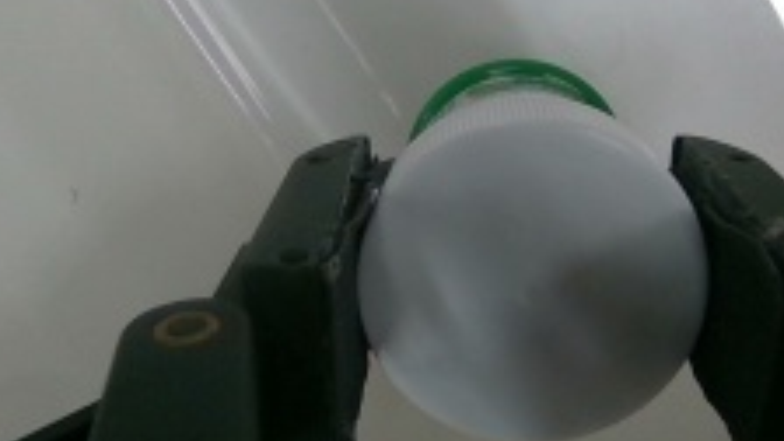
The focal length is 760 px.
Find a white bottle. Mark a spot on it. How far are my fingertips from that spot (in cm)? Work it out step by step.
Where the fingertips would meet: at (520, 201), depth ≈ 11.2 cm
White bottle: at (526, 278), depth ≈ 8.4 cm
Ahead = object depth - fingertip depth = 8.4 - 11.2 = -2.8 cm
Right of the fingertips ≈ -0.2 cm
Down from the fingertips ≈ 0.7 cm
Total distance = sqrt(ahead^2 + right^2 + down^2) = sqrt((-2.8)^2 + (-0.2)^2 + 0.7^2) = 2.9 cm
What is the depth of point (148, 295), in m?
0.131
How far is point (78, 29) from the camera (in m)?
0.147
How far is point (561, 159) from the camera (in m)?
0.082
